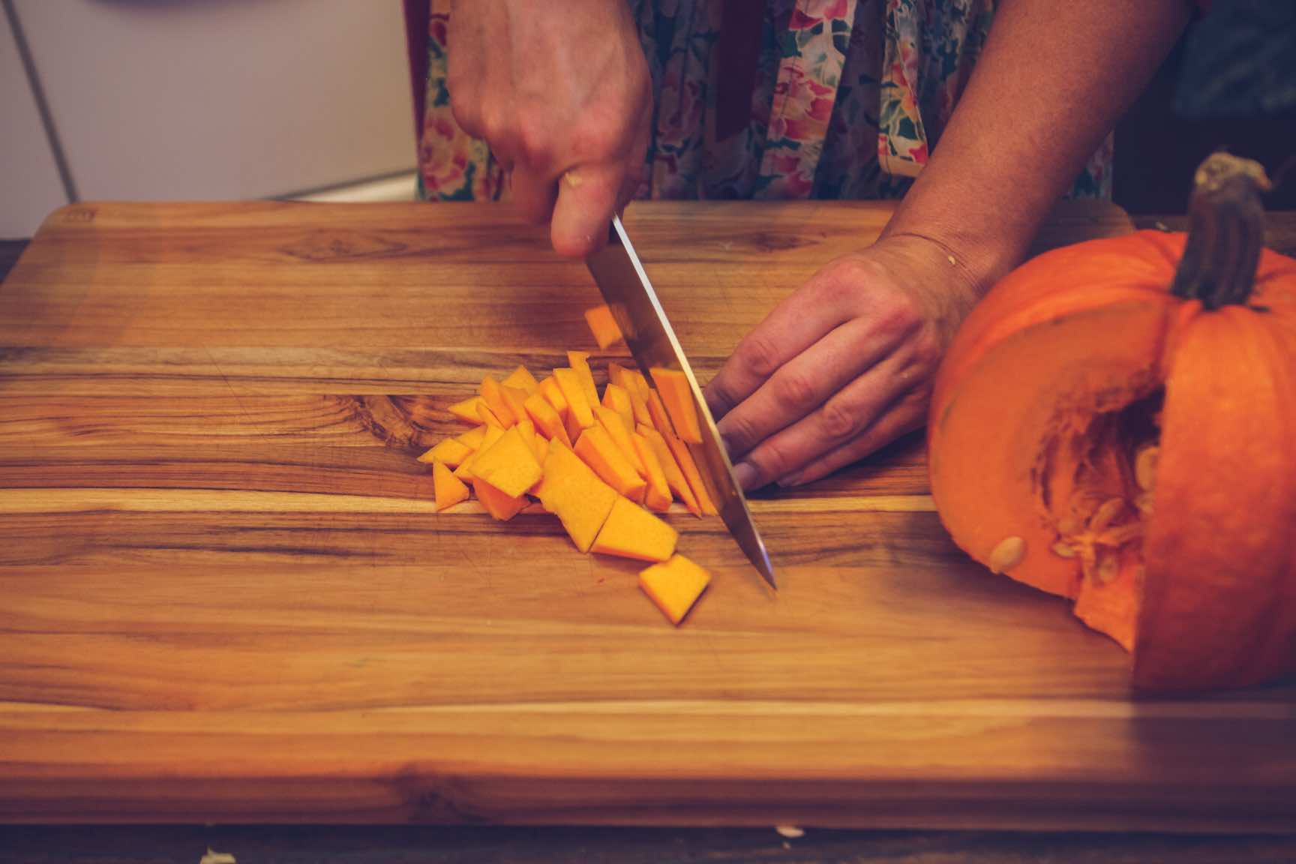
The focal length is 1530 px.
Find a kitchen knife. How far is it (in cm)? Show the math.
Location: (670, 356)
Edges: (608, 229), (774, 587)
Span in the image = sqrt((774 - 608)^2 + (587 - 229)^2) = 395 px
Actual span: about 17.8 cm
Depth = focal length * actual span / span in the image = 1530 * 17.8 / 395 = 68.9 cm
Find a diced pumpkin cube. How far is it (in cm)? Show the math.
Location: (574, 495)
Edges: (550, 441), (592, 543)
Span in the image = sqrt((592 - 550)^2 + (543 - 441)^2) = 110 px
Actual span: about 4.8 cm
Depth = focal length * actual span / span in the image = 1530 * 4.8 / 110 = 66.8 cm
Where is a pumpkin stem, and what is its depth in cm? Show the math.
Location: (1222, 232)
Edges: (1210, 308), (1237, 157)
Span in the image = sqrt((1237 - 1210)^2 + (308 - 157)^2) = 153 px
Actual span: about 5.6 cm
Depth = focal length * actual span / span in the image = 1530 * 5.6 / 153 = 56.0 cm
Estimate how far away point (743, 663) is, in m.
0.616
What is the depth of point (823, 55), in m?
0.777
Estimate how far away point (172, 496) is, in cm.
68.5
